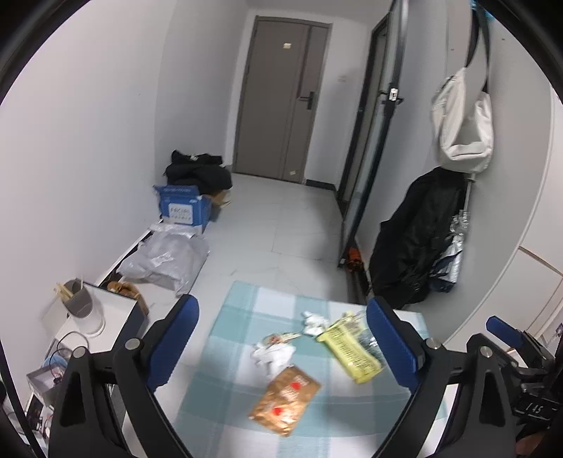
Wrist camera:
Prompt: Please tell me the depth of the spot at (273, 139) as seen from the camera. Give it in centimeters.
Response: About 219.1 cm from the camera.

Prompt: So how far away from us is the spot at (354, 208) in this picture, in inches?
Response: It's roughly 54.0 in from the lens.

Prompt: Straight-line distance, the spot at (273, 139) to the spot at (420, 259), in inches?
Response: Around 82.7 in.

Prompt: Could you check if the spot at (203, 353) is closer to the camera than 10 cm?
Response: no

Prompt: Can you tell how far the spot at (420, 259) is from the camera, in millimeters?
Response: Around 492 mm.

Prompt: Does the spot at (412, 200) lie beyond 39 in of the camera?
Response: no

